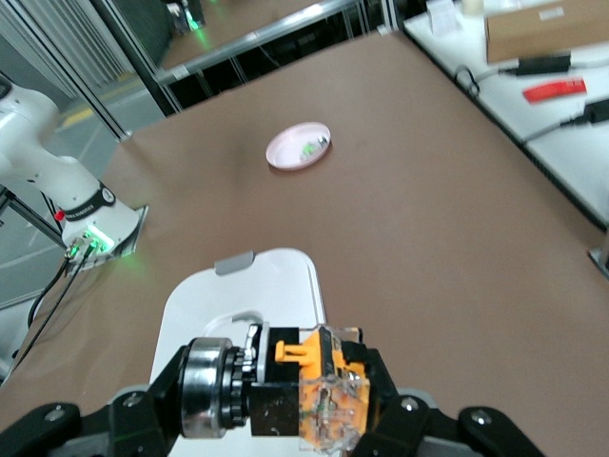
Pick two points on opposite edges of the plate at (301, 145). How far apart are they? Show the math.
True span ≈ 17.9 cm
Edges: (267, 157), (329, 136)
Span in pixels = √((329 - 267)² + (157 - 136)²) = 65 px
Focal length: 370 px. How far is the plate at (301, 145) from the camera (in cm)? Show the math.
Depth = focal length × true span / span in pixels = 370 × 17.9 / 65 = 101.9 cm
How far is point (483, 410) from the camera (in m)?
0.104
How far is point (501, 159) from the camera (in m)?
0.747
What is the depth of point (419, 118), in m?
0.938
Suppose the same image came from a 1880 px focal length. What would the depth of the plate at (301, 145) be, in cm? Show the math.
Depth = focal length × true span / span in pixels = 1880 × 17.9 / 65 = 517.7 cm
